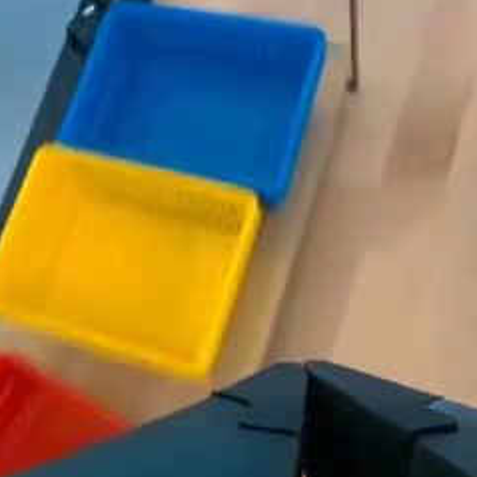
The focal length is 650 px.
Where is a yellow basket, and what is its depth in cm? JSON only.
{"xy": [114, 272], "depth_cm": 45.7}
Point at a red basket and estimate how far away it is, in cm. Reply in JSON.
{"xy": [26, 422], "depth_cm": 44.0}
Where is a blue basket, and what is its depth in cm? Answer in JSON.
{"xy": [190, 104], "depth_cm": 48.3}
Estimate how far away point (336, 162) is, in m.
0.511
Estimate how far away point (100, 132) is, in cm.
46.2
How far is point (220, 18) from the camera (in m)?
0.431
